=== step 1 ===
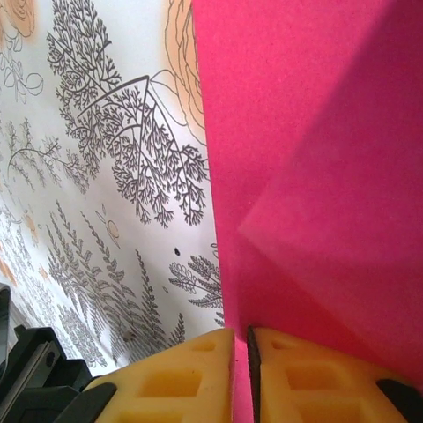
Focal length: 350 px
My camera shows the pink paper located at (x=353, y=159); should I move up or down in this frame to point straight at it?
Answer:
Up.
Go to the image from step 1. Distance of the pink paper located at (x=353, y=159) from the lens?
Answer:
56mm.
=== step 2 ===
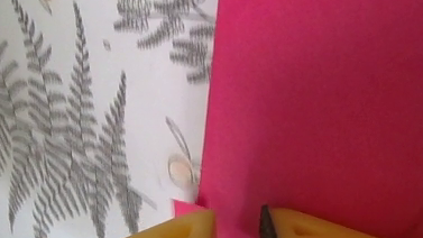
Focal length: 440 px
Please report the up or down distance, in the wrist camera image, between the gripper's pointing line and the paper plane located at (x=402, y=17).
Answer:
Up 48mm.
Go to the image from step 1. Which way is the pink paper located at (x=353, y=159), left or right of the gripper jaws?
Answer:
Right.
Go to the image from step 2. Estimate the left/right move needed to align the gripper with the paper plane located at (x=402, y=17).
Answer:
Right 26mm.
